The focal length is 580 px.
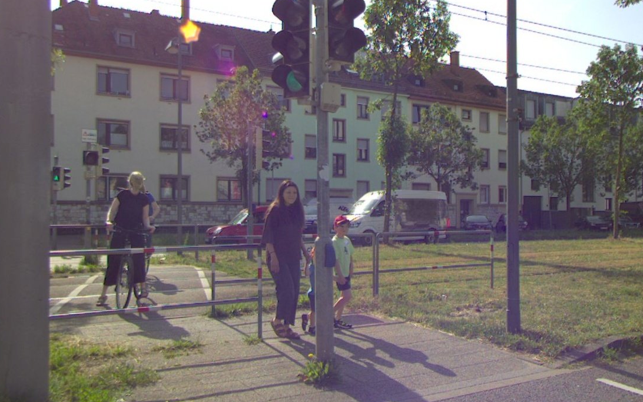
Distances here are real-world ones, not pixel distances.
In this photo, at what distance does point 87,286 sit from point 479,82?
4912cm

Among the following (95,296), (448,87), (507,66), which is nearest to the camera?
(507,66)

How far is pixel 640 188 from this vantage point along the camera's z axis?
64.4 m

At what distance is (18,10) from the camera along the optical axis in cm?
387

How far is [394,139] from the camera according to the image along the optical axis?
19573 millimetres

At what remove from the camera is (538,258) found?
1485 centimetres

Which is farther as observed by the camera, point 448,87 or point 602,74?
point 448,87

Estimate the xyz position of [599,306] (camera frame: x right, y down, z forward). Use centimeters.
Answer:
(360, 132, 753)

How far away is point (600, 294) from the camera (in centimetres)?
876

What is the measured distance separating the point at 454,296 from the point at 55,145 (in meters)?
30.9

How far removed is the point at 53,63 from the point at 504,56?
32.8 meters

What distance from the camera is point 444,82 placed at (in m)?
51.3

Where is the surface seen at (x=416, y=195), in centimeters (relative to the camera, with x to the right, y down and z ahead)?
(446, -23, 2722)

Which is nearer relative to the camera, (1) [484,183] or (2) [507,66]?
(2) [507,66]

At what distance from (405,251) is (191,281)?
8.35 metres

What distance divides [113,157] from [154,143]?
2.59 metres

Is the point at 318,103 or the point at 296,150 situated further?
the point at 296,150

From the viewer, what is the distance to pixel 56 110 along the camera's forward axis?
33.5 m

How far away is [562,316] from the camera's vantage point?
688cm

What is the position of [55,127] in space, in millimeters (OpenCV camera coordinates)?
(-15392, -4084, 33500)

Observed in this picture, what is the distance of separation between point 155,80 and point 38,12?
3417cm

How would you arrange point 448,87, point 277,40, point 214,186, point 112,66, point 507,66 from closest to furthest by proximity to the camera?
point 277,40
point 507,66
point 112,66
point 214,186
point 448,87

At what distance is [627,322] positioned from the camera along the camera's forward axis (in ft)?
20.7
